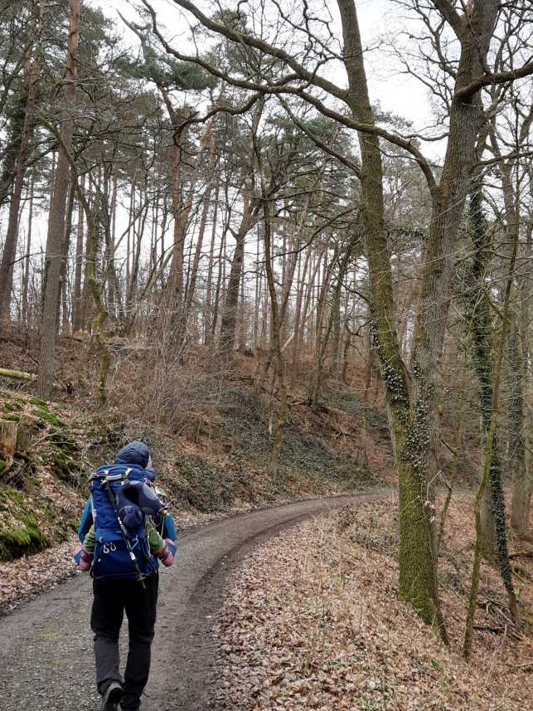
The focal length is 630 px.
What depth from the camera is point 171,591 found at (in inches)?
354

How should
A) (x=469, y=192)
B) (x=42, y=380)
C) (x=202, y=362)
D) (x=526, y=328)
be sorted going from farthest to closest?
(x=202, y=362) → (x=42, y=380) → (x=526, y=328) → (x=469, y=192)

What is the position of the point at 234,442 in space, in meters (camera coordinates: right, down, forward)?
(-1.15, 3.20, 23.15)

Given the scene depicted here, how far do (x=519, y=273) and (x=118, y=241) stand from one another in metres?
24.2

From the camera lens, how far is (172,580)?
967 centimetres

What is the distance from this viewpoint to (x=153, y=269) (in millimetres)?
20598

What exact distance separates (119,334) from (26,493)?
9567 mm

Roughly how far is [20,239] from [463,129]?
3448 centimetres

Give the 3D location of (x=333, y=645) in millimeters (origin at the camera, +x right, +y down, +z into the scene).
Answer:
(769, 3320, 7046)

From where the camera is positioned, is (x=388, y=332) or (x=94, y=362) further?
(x=94, y=362)

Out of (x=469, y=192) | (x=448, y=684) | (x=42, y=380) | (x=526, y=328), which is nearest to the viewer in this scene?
(x=448, y=684)

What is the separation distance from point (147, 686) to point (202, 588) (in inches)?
139

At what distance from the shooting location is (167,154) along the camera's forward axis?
75.2 feet

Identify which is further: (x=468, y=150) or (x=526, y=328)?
(x=526, y=328)

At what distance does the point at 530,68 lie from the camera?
24.4 feet

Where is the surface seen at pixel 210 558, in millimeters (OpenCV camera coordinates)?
(-978, 3634, 11247)

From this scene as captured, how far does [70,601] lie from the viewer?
8.12 meters

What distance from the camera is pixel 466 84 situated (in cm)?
911

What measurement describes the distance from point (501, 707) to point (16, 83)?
21.3 metres

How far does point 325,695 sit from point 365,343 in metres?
34.8

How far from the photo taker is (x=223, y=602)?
8.52 metres

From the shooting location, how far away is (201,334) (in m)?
27.0

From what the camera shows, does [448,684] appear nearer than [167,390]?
Yes
